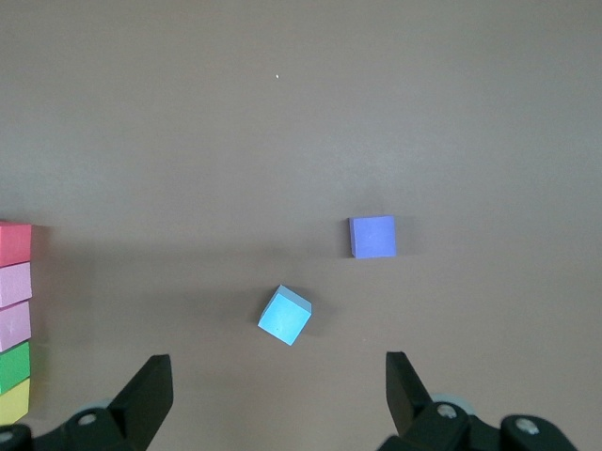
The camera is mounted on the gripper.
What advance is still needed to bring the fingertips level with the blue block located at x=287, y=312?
0.370 m
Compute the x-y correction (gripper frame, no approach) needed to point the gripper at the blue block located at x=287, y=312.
left 0.009 m, down 0.111 m
